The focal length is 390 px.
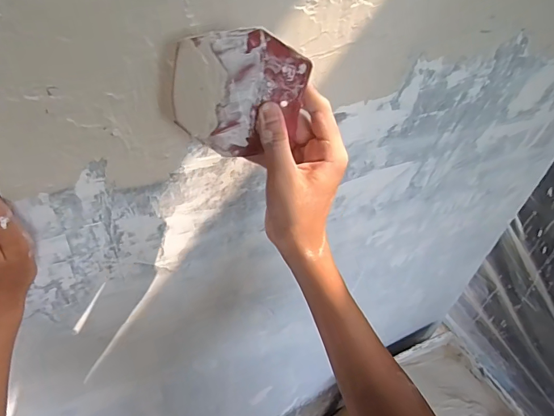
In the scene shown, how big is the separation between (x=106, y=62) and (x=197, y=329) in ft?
1.351

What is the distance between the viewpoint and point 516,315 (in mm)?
1236

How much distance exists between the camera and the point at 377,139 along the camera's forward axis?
0.484 metres

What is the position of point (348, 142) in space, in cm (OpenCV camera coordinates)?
(8.3, -7.5, 45.8)

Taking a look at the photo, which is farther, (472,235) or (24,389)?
(472,235)

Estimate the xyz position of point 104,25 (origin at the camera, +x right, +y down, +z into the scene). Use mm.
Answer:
(-117, -124, 268)

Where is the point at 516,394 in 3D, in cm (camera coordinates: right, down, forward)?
(83.3, 64.9, 137.4)

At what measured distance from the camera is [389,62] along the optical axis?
0.414 m

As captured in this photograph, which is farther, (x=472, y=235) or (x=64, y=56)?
(x=472, y=235)

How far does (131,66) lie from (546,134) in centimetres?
69.0

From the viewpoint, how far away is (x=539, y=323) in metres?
1.161

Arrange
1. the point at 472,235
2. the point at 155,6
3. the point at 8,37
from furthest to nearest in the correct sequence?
the point at 472,235
the point at 155,6
the point at 8,37

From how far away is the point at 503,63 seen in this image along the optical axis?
0.499 metres

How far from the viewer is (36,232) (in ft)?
1.120

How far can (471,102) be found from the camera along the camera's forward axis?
52.1 cm

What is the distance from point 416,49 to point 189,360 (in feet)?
1.765

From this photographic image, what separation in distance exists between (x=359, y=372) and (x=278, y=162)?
192mm

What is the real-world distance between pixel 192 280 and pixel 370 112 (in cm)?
29.0

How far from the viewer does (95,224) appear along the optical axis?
1.201 feet

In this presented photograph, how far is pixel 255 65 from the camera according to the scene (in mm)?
282

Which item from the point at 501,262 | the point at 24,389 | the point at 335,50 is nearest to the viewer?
the point at 335,50

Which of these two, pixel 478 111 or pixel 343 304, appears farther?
pixel 478 111

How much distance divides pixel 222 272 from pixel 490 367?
4.540 feet
